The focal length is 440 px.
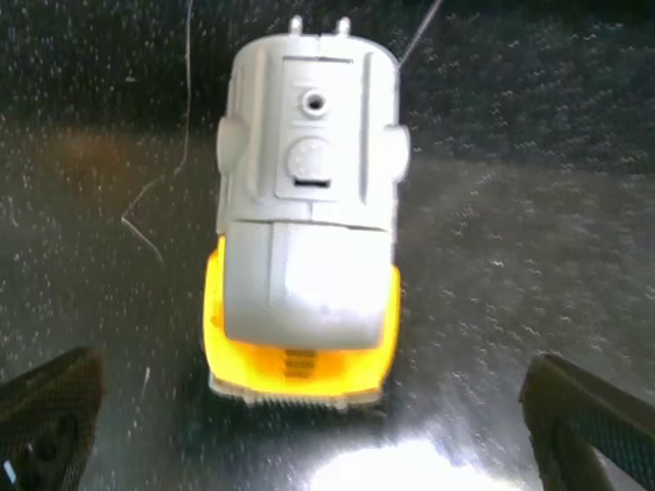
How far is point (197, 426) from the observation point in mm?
156

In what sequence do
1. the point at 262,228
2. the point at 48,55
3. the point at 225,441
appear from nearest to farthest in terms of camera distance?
the point at 262,228, the point at 225,441, the point at 48,55

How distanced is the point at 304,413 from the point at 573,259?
0.123 meters

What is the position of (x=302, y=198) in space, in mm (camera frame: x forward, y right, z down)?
(104, -6, -11)

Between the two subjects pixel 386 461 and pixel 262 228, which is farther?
pixel 386 461

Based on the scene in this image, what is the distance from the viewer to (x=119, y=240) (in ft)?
0.546

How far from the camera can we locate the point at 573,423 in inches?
3.35

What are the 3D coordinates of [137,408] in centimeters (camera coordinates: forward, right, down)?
(15.4, -6.9, 5.9)

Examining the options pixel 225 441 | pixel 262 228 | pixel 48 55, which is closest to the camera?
pixel 262 228

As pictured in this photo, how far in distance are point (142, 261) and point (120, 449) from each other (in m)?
0.068

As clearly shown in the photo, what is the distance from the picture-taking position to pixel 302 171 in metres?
0.104

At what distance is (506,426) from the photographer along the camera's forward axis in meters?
0.169

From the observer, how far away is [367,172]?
10.7 cm

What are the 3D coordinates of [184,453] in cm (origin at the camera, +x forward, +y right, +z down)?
(15.3, -5.1, 7.4)

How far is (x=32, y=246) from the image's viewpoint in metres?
0.162

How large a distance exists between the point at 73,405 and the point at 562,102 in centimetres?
21.6

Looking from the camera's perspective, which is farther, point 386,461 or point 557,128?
point 557,128

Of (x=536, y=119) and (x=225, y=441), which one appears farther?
(x=536, y=119)

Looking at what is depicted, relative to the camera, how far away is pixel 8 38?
179 millimetres

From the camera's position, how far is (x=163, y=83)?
0.183 meters

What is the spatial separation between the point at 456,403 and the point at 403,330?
0.106 ft

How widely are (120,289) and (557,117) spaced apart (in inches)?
7.73
